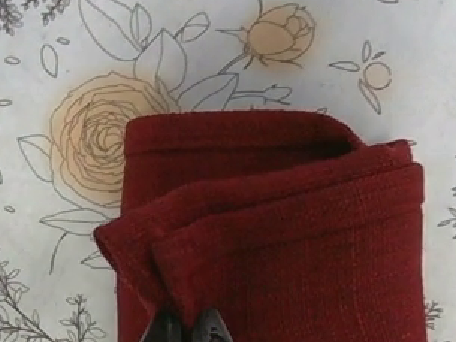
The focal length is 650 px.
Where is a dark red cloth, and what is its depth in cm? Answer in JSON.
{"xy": [266, 230], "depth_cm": 13.5}
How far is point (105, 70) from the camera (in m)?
0.19
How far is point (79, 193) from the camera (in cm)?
18.8
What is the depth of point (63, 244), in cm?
18.8
